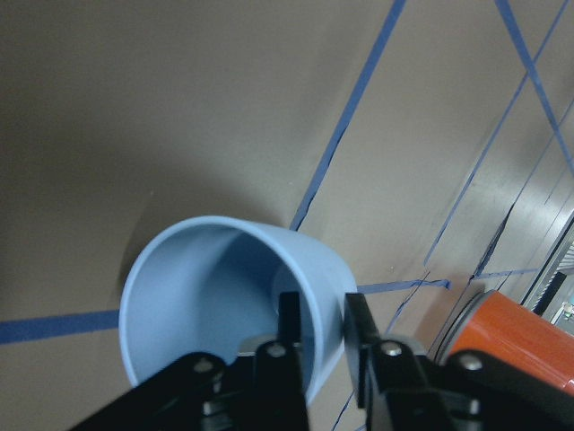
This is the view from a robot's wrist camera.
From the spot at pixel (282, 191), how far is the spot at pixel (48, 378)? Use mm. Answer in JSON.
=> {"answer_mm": 135}
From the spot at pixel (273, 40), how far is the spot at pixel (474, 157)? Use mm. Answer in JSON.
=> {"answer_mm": 294}
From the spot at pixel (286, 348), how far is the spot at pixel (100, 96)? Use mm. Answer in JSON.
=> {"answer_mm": 100}
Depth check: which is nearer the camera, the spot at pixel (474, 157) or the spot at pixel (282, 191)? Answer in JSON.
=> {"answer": "spot at pixel (282, 191)"}
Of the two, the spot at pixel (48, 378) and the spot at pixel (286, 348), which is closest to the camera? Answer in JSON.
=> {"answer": "spot at pixel (286, 348)"}
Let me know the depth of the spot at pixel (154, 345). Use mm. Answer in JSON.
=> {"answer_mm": 177}
